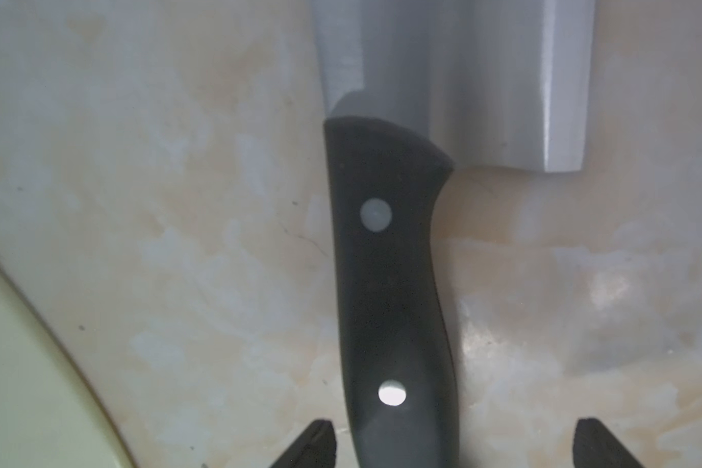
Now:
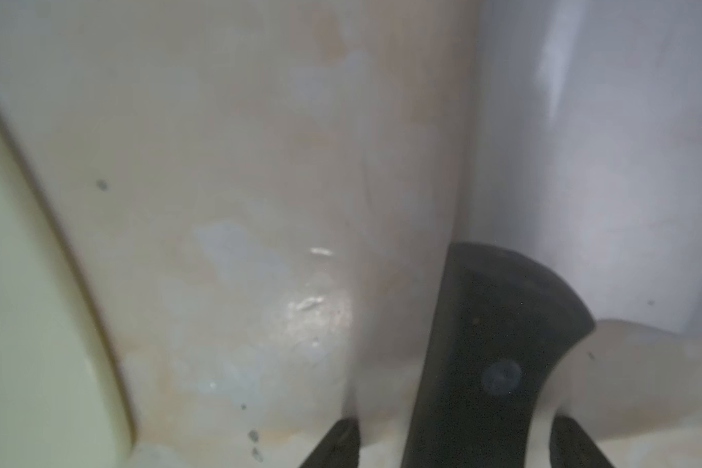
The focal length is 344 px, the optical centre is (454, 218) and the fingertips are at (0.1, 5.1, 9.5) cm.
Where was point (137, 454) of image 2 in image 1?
out of view
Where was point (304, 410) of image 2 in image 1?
[226, 444]
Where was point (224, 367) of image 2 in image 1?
[173, 421]
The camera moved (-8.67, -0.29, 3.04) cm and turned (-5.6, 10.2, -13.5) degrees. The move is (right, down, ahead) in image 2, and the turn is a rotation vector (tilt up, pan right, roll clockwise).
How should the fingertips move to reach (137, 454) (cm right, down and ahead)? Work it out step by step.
Match in image 1: out of view, so can't triangulate
Depth ≈ 9.6 cm
Right of the camera ≈ -8.9 cm
Down from the camera ≈ 6.2 cm
From the fingertips = (right, down, depth) - fingertips = (-8.9, 6.2, 9.6) - (0.1, 5.1, 9.5) = (-9.0, 1.1, 0.1) cm
Between the fingers? no
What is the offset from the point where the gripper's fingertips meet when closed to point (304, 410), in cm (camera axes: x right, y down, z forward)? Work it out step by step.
Match in image 1: (226, 444)
Lens distortion: small
Without the rotation = (226, 444) rotated by (5.6, -10.2, 13.5) degrees = (91, 359)
Disparity in x = 91 - 304 = -213 px
Pixels from centre = 91 - 454 = -363 px
Depth = (focal length * move right - pixels from centre * move ahead) / disparity = (344 * (-8.67) - (-363) * 3.04) / (-213) = (-2982.48 - (-1103.52)) / (-213) = -1878.96 / (-213) = 8.8 cm
Right of the camera ≈ -3.9 cm
Down from the camera ≈ 4.6 cm
From the fingertips = (right, down, depth) - fingertips = (-3.9, 4.6, 8.8) - (0.1, 5.1, 9.5) = (-4.0, -0.5, -0.7) cm
Between the fingers? maybe
